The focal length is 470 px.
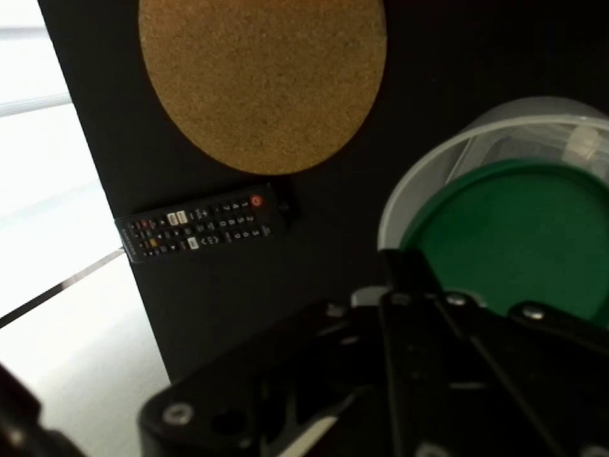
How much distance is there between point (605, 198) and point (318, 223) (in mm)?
211

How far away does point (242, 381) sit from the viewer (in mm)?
94

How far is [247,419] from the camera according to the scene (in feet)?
0.284

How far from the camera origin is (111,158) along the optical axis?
0.414m

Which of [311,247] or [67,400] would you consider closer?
[311,247]

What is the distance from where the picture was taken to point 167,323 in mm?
475

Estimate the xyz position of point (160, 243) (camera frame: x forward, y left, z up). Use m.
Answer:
(0.409, 0.125, -0.013)

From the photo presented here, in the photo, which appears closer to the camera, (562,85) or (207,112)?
(562,85)

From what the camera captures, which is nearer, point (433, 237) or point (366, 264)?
point (433, 237)

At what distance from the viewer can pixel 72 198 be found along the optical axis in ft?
3.130

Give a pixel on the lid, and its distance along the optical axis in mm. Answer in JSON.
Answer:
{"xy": [527, 234], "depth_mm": 182}

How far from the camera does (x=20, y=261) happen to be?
32.80 inches

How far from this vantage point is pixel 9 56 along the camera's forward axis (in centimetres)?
91.2

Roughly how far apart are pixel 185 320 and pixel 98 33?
10.43 inches

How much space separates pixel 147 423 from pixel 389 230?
15.0 centimetres

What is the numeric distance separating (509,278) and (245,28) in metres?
0.231

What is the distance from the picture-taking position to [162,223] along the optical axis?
0.397 m

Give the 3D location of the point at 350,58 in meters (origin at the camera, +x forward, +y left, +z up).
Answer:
(0.293, -0.029, 0.107)
